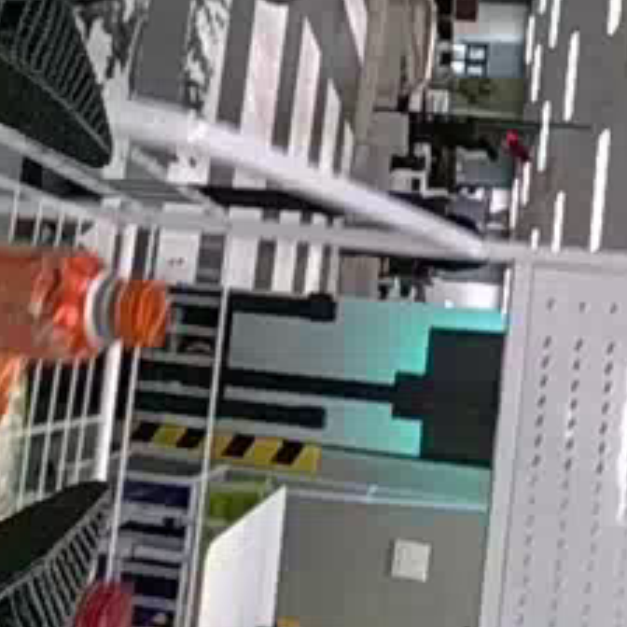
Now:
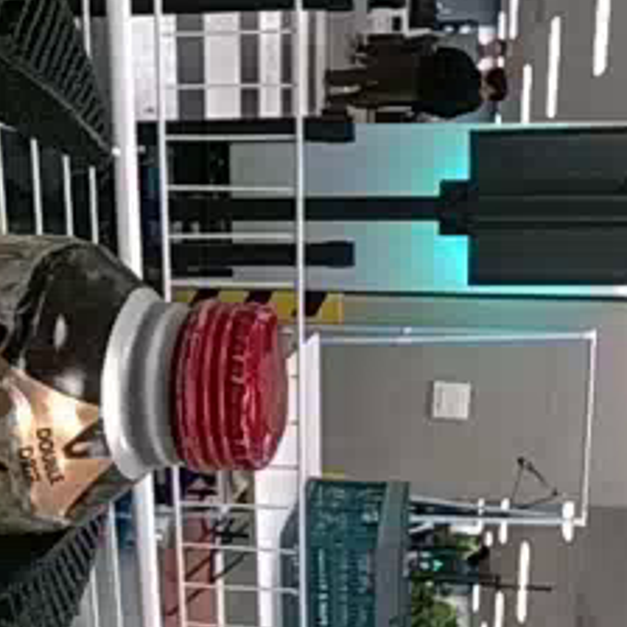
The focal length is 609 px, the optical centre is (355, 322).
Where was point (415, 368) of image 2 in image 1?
[380, 524]
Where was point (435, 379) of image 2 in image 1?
[397, 537]
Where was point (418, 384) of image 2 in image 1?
[380, 541]
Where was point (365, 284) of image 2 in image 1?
[337, 440]
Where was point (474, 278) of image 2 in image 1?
[423, 455]
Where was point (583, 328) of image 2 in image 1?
hidden
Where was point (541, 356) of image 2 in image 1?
hidden
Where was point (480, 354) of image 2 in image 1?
[440, 518]
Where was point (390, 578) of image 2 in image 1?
out of view
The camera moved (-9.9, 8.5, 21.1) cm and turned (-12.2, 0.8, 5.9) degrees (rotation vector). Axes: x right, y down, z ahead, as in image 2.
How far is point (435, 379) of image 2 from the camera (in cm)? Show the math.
In image 1: (397, 537)
Lens distortion: small
With the camera's turn undone = (397, 537) rotated by (12.2, -0.8, -5.9) degrees = (401, 395)
Parallax in x = 401 - 435 = -34 px
Pixels from centre = 401 - 355 = 46 px
Depth = (focal length · move right - pixels from centre · move ahead) / parallax = (609 · (-9.9) - 46 · 21.1) / (-34) = (-6029.1 - 970.6) / (-34) = -6999.7 / (-34) = 205.9 cm
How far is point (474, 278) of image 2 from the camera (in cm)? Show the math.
In image 1: (423, 455)
Lens distortion: small
With the camera's turn undone = (423, 455) rotated by (12.2, -0.8, -5.9) degrees = (419, 316)
Parallax in x = 419 - 474 = -55 px
Pixels from centre = 419 - 355 = 64 px
Depth = (focal length · move right - pixels from centre · move ahead) / parallax = (609 · (-9.9) - 64 · 21.1) / (-55) = (-6029.1 - 1350.4) / (-55) = -7379.5 / (-55) = 134.2 cm
